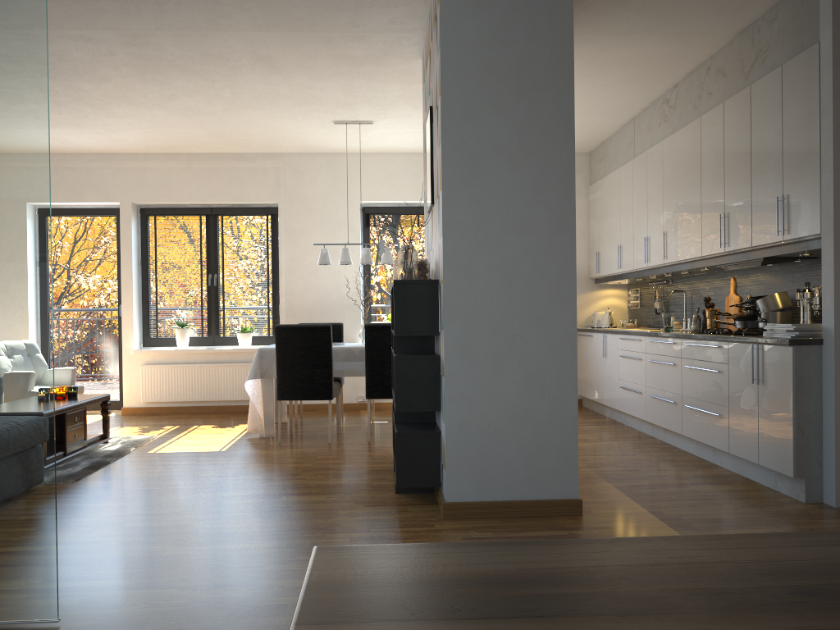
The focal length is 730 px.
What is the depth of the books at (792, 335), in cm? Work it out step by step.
Edges: (762, 335), (822, 335)
Physical span ≈ 32.9 cm
Span in the image = 822 − 762 = 60 px
Depth = focal length × physical span / span in the image = 730 × 32.9 / 60 = 400.3 cm
